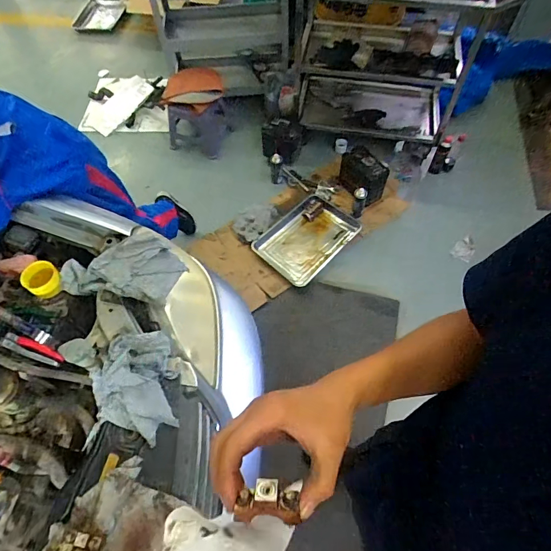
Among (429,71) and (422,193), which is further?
(422,193)

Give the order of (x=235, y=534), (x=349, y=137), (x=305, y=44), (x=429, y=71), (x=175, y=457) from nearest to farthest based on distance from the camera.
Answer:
1. (x=235, y=534)
2. (x=175, y=457)
3. (x=429, y=71)
4. (x=305, y=44)
5. (x=349, y=137)

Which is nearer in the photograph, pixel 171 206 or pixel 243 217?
pixel 171 206

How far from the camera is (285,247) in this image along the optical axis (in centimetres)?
189.8

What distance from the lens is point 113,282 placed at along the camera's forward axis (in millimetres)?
856

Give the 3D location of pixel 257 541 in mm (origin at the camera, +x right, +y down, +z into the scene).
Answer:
(-16, 233, 350)

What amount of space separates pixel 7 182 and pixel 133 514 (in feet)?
2.486

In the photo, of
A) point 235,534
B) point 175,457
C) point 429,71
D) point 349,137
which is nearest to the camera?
point 235,534

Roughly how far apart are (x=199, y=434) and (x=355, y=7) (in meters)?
1.611

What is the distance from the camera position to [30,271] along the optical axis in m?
0.861

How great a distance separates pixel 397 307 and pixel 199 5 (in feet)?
5.710

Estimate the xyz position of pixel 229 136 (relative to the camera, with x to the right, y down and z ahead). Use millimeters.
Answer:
(-270, -817, 2348)

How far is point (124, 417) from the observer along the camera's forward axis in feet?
2.500

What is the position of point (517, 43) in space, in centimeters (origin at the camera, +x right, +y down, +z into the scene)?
(104.1, -100.2, 172.1)

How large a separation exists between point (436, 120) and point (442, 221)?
470 mm

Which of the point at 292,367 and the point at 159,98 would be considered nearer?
the point at 292,367

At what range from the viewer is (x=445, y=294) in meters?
1.855

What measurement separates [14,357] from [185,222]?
3.688ft

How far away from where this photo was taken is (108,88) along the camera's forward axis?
8.077ft

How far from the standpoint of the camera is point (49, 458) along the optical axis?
90.3cm

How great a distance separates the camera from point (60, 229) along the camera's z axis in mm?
962

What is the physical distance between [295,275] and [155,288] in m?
1.007

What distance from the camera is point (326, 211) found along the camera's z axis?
192.5 centimetres
